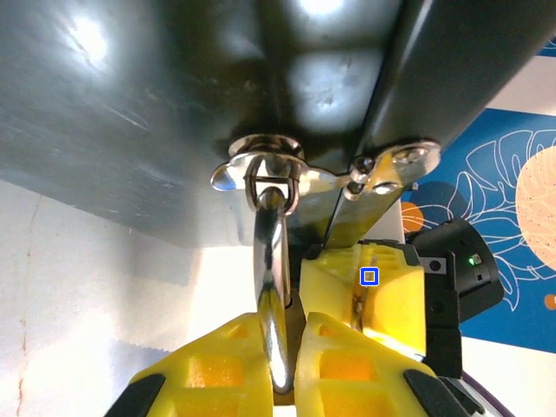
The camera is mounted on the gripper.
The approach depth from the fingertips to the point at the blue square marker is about 33 mm.
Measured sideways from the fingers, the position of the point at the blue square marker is 31 mm to the right.
